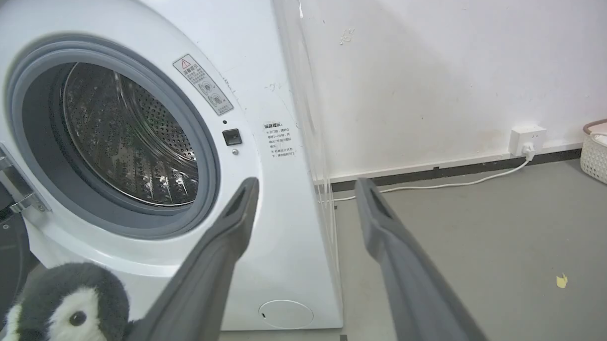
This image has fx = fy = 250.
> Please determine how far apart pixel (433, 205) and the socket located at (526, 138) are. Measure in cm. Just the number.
43
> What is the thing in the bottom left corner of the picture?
It is a fluffy grey and white toy penguin.
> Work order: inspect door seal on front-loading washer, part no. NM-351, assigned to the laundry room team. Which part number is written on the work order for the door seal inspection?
NM-351
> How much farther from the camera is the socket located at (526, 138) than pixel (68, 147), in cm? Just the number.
39
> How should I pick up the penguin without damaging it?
Grip its soft body gently
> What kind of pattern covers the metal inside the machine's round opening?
Small holes and raised ridges
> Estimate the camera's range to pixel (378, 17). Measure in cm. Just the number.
74
